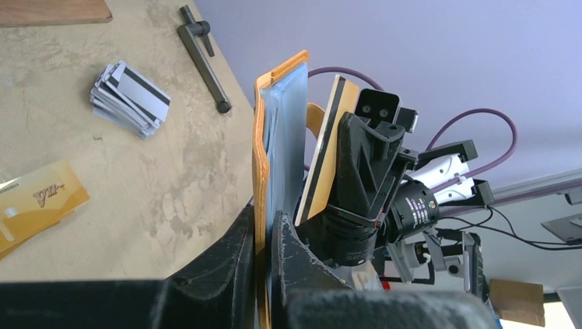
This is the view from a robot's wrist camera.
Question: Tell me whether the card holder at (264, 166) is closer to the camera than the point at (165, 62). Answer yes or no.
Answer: Yes

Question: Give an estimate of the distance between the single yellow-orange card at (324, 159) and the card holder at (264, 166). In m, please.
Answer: 0.088 m

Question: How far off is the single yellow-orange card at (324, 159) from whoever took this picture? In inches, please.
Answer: 7.8 in

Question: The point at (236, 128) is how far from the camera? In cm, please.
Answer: 75.5 cm

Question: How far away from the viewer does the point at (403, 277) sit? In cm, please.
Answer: 152.9 cm

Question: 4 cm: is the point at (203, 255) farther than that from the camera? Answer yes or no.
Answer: Yes

